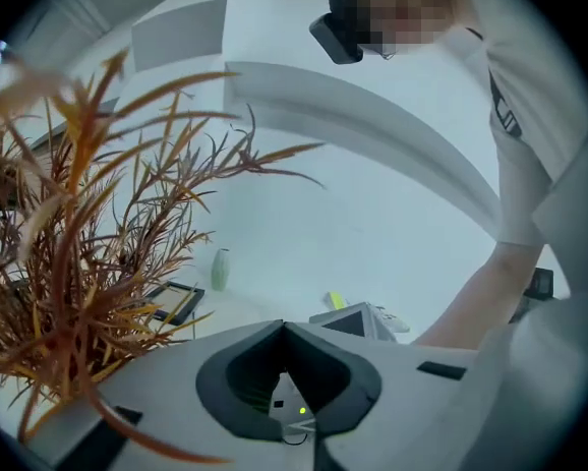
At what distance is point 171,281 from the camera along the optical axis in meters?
0.37

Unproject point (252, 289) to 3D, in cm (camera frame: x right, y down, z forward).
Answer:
(-14.2, 18.7, 50.0)

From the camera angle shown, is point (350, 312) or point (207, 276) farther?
point (207, 276)

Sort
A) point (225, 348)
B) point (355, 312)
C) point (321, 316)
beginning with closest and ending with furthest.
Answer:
point (225, 348), point (355, 312), point (321, 316)

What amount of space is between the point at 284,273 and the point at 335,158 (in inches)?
17.66

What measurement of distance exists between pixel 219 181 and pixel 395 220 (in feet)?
2.21

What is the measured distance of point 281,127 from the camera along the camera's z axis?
0.49 metres

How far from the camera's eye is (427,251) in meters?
0.59

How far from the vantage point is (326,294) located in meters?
0.54

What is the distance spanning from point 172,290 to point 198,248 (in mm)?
193

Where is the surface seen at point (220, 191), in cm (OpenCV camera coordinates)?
(-24.8, -15.1, 47.9)

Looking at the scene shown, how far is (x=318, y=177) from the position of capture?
0.52 m

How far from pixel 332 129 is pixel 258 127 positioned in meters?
0.27

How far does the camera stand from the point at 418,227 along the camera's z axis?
0.58 metres

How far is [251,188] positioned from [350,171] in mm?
357

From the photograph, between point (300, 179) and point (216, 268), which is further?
point (300, 179)

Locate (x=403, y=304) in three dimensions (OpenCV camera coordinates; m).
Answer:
(0.505, 0.309, 0.587)

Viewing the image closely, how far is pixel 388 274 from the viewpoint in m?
0.57

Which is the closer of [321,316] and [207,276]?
[321,316]

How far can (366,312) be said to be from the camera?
0.322 ft

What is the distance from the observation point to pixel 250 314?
0.35 m

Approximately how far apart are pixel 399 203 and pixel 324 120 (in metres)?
0.44

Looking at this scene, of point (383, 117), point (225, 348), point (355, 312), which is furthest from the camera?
point (383, 117)
